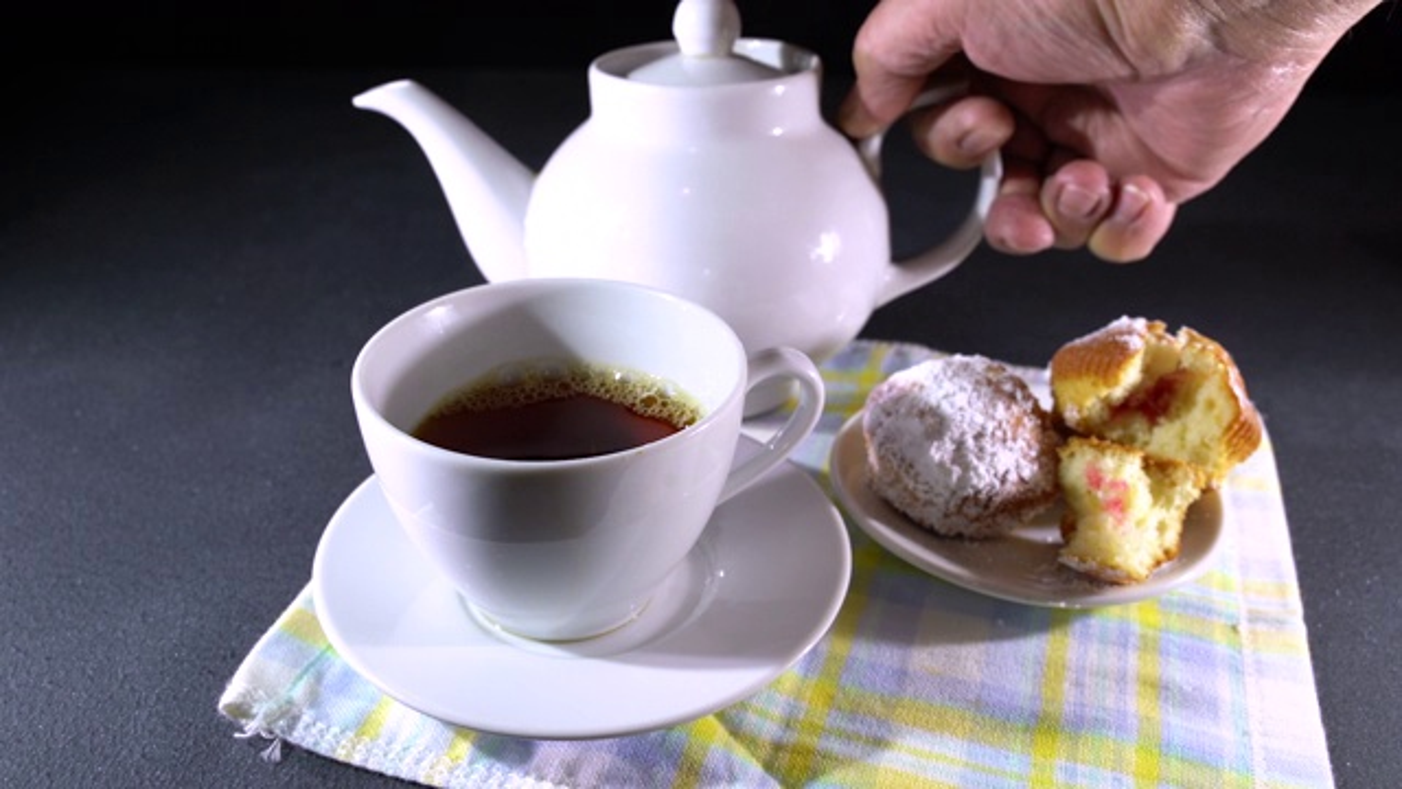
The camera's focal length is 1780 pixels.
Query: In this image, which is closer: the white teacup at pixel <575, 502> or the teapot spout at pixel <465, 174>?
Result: white teacup
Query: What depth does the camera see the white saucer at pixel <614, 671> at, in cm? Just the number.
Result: 46.9
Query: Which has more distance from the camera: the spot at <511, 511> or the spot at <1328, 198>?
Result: spot at <1328, 198>
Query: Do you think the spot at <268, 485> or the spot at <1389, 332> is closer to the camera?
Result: spot at <268, 485>
